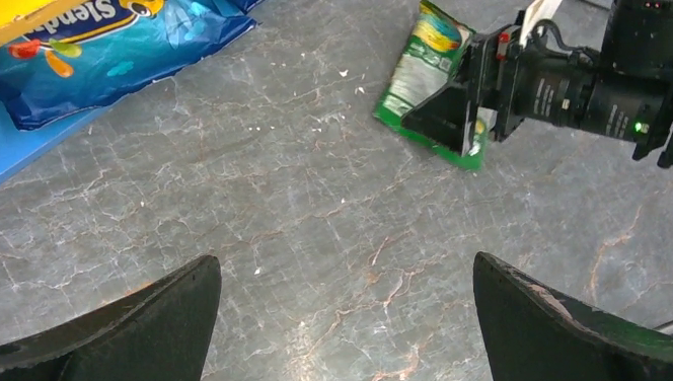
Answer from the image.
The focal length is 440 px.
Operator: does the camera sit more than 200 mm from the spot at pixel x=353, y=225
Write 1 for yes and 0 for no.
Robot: 1
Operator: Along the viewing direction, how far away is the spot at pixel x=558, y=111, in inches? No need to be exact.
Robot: The distance between the lens and the spot at pixel x=558, y=111 is 14 in.
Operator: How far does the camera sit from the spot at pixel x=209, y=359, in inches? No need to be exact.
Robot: In camera coordinates, the spot at pixel x=209, y=359 has a depth of 13 in.
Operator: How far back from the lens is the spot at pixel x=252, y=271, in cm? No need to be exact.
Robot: The distance from the camera to the spot at pixel x=252, y=271 is 37 cm.
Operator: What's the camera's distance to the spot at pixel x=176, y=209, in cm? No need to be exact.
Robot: The spot at pixel x=176, y=209 appears at a camera distance of 36 cm.
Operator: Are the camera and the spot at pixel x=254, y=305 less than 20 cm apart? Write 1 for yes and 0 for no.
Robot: 0
